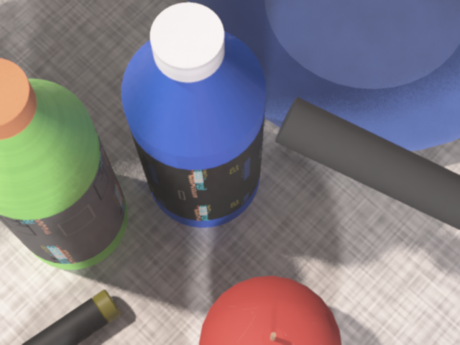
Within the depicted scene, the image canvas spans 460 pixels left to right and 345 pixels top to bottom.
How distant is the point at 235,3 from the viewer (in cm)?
51.7

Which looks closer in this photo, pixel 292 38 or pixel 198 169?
pixel 198 169

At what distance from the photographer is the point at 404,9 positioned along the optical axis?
1.714 feet

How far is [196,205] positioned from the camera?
438 mm

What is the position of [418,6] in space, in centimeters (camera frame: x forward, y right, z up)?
(52.3, 12.1, 10.6)

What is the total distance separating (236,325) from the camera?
396mm

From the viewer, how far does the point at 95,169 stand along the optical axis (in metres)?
0.380

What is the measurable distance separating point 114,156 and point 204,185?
4.23 inches

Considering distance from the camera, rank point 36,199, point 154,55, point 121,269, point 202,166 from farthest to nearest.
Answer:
point 121,269 > point 202,166 > point 36,199 > point 154,55

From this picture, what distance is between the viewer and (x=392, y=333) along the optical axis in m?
0.458

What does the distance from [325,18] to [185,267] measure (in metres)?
0.183

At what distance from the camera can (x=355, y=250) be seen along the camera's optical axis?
47.4 centimetres

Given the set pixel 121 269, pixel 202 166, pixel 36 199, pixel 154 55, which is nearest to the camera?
pixel 154 55

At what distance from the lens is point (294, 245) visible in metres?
0.476

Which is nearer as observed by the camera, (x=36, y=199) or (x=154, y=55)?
(x=154, y=55)

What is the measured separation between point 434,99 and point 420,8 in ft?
0.219

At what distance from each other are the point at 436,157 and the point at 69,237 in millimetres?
225

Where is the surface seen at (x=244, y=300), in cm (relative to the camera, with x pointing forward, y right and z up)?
(40.4, 0.7, -6.3)

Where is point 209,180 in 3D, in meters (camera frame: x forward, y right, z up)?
(0.400, -0.010, -0.004)

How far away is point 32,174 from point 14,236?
143mm

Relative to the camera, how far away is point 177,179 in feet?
1.315

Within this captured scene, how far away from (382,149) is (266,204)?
0.146 meters

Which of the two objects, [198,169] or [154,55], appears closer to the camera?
[154,55]
